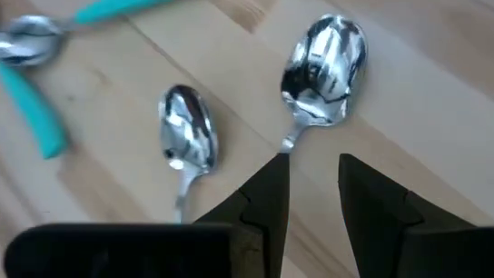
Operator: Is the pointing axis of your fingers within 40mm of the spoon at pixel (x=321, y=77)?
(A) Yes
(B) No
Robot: (A)
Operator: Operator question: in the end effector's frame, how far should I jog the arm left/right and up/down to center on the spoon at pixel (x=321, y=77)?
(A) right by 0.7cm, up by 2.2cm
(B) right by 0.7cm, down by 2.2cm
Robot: (A)
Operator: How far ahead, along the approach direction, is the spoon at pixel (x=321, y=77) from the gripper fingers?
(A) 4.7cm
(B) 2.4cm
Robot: (A)
